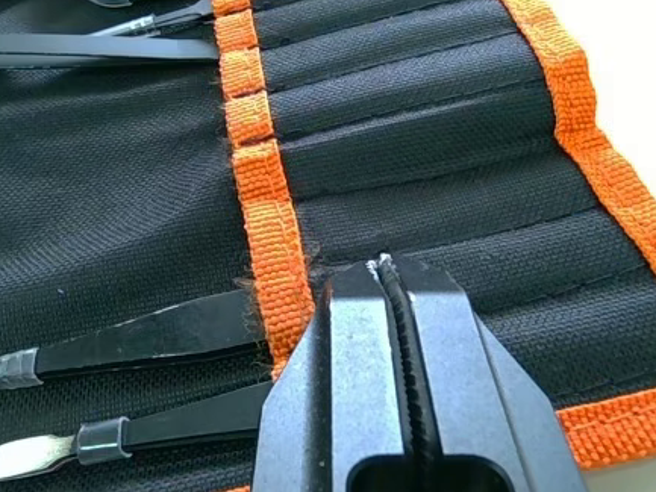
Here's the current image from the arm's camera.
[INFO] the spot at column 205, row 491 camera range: 9.5 centimetres
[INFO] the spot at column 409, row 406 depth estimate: 6.5 centimetres
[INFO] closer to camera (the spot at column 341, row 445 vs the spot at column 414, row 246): the spot at column 341, row 445
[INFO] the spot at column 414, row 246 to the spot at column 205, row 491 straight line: 5.6 centimetres
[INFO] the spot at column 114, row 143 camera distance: 13.7 centimetres
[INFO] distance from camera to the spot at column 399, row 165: 12.0 centimetres
